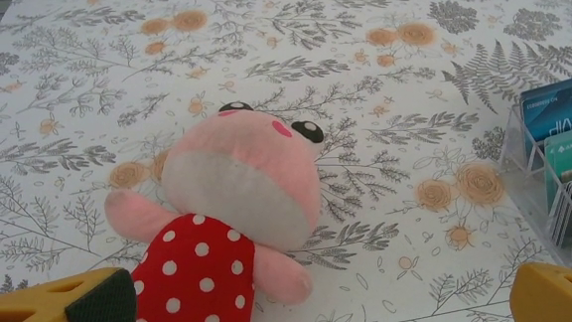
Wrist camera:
Tell me how far the end effector's fingertips are from the pink plush toy near (233, 230). Measure in inches.

approx 6.1 inches

